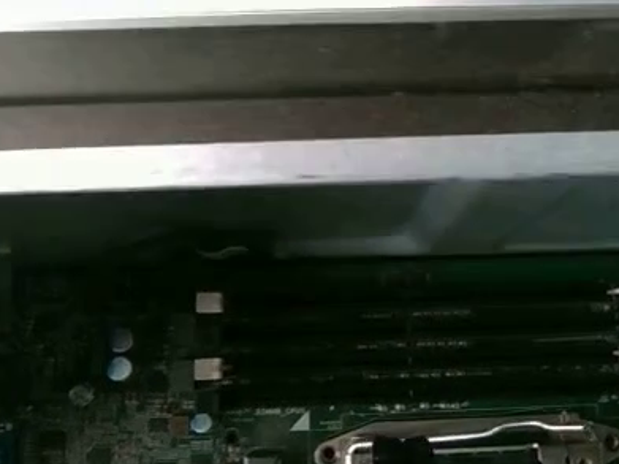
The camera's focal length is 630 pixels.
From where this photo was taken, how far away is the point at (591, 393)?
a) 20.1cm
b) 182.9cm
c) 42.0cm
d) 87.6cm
a
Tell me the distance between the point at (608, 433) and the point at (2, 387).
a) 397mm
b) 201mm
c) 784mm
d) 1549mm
b
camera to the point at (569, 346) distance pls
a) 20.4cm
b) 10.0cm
a
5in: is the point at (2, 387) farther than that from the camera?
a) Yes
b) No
a
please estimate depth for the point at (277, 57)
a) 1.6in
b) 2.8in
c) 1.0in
b
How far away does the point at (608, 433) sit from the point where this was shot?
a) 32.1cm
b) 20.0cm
b
